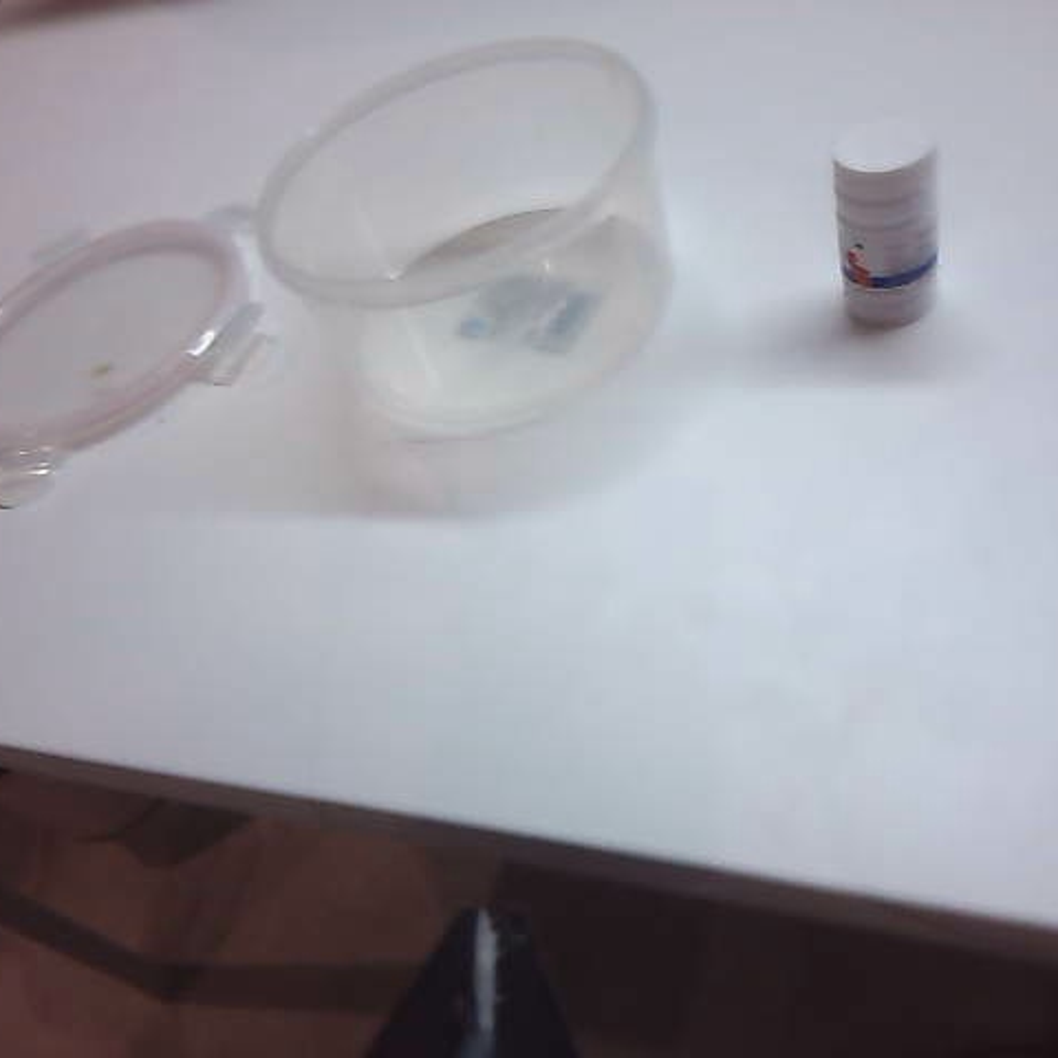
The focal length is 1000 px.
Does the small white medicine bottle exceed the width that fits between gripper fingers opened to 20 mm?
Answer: yes
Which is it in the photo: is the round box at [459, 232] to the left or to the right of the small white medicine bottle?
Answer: left
